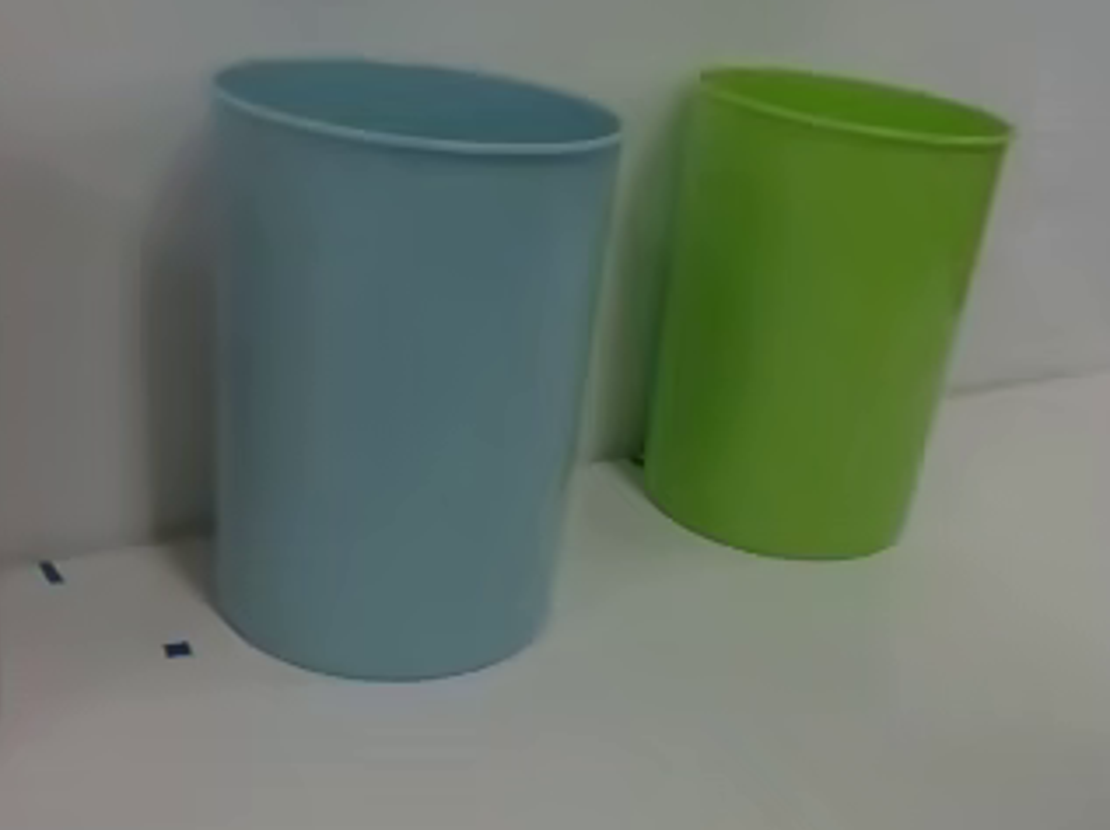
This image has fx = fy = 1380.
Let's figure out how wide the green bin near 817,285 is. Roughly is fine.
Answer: 15 cm
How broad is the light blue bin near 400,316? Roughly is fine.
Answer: 14 cm
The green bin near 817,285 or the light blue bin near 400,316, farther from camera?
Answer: The green bin
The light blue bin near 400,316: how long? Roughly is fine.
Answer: 27 cm
